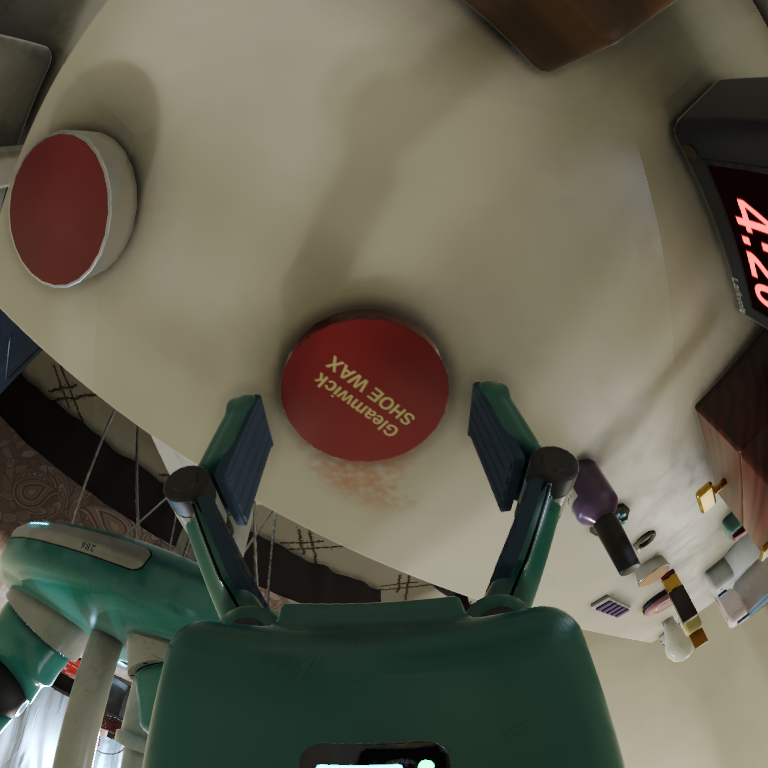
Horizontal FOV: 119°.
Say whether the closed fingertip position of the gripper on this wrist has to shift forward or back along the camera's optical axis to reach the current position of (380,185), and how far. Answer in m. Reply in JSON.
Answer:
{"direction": "back", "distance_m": 0.018}

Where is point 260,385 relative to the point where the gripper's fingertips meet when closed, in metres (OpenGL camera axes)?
(-0.049, 0.014, -0.021)

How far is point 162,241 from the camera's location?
12.1 centimetres

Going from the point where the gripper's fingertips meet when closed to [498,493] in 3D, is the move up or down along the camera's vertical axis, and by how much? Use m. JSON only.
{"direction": "down", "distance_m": 0.020}

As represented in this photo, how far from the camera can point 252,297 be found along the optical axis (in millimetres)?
136

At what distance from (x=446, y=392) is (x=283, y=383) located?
0.066 metres

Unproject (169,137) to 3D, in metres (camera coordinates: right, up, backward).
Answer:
(-0.080, 0.092, -0.100)

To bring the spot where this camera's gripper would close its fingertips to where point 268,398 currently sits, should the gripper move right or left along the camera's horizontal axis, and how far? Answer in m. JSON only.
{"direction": "left", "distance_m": 0.046}

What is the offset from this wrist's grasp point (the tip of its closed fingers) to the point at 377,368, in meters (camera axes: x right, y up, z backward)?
(0.003, 0.021, -0.008)

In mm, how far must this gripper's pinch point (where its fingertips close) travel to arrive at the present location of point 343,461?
53

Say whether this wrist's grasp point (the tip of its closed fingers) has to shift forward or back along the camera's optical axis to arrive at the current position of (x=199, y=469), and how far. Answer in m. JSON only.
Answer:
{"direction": "back", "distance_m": 0.039}

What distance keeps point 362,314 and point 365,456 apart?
0.066 meters

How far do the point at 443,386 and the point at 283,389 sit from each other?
0.213ft

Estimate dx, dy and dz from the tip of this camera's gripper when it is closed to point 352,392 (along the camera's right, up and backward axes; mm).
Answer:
(-7, 12, -13)

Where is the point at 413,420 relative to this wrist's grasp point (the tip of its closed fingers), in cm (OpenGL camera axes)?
(1.8, -0.1, -2.1)

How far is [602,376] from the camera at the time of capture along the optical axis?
0.163 metres

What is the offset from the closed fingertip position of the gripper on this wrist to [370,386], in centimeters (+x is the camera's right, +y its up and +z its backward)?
(0.0, 1.4, -1.2)

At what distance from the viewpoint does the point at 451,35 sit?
87 mm

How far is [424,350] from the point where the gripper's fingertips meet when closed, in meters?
0.035

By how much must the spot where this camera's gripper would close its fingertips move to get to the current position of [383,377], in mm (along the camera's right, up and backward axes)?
(6, 18, -10)
